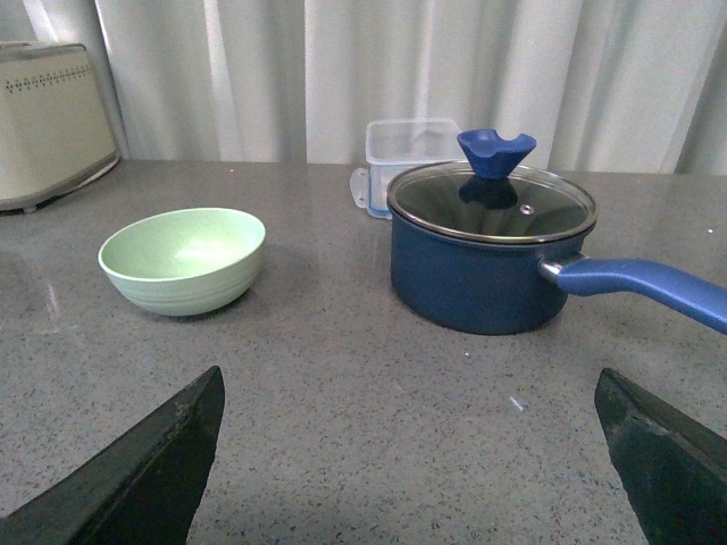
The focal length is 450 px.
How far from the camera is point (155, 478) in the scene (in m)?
0.073

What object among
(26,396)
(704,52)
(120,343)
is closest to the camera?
(26,396)

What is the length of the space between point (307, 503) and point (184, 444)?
0.179 m

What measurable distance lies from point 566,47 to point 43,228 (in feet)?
2.356

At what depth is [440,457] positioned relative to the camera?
26.0 centimetres

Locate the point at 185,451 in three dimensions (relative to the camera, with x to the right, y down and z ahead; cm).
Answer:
(-3.2, 3.2, 8.2)

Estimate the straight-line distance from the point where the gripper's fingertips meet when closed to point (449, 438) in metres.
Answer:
0.191

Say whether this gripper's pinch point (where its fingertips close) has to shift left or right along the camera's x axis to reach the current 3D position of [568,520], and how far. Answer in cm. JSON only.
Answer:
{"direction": "right", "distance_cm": 9.6}

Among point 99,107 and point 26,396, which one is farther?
point 99,107

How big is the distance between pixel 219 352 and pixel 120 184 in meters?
0.459

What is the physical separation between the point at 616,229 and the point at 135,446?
577 mm

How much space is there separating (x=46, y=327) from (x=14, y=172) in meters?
0.289

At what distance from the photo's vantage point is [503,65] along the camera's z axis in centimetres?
66.0

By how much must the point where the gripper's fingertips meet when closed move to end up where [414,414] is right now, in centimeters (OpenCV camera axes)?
(2.4, 6.5, 18.7)

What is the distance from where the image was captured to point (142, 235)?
0.406 meters

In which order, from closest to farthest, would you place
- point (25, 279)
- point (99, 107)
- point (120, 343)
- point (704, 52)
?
1. point (120, 343)
2. point (25, 279)
3. point (704, 52)
4. point (99, 107)

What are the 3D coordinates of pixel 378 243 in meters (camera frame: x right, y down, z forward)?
(0.016, -0.038, 0.496)

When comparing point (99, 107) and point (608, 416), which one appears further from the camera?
point (99, 107)

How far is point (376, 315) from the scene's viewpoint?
0.380 metres

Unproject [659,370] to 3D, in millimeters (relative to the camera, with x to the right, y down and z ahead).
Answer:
(211, 66, 321)

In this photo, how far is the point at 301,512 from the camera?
0.762 ft

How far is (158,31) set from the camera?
663mm

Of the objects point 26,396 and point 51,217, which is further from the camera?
point 51,217

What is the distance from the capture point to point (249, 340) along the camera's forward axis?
1.160 feet

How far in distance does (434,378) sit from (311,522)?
12.8 cm

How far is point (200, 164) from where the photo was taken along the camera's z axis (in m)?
0.751

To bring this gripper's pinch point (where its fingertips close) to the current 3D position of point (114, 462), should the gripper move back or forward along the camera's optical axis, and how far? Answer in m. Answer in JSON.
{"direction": "back", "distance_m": 0.031}
